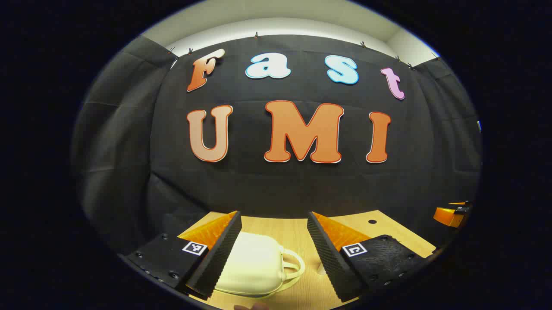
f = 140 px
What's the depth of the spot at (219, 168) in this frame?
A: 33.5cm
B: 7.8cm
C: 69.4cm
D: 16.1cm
C

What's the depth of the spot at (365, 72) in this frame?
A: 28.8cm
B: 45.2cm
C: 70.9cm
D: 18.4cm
B

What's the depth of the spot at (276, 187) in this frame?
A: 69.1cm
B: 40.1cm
A

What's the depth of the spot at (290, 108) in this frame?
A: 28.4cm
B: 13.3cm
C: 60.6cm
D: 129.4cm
C

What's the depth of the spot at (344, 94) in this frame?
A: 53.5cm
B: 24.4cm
A

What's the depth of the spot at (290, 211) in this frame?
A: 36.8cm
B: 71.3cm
B

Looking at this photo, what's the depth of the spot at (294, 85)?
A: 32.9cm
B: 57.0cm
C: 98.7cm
B

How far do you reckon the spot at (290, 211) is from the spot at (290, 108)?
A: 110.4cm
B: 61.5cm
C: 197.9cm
B

